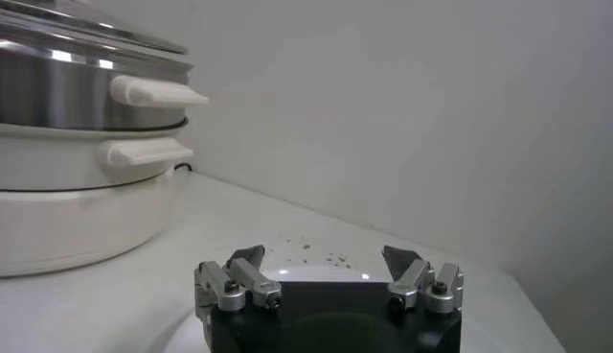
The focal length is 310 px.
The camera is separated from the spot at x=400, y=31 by 0.518 metres.
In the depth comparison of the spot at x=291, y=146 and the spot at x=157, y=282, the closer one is the spot at x=157, y=282.
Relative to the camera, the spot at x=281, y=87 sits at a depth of 0.596 metres.
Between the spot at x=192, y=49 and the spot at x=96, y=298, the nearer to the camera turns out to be the spot at x=96, y=298.
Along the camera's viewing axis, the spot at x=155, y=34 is 0.642 metres out.
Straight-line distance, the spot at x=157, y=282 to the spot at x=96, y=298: 0.056 metres.
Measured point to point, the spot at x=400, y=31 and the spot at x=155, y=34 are 0.488 metres apart.
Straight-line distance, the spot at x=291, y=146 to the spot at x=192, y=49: 0.280 metres.
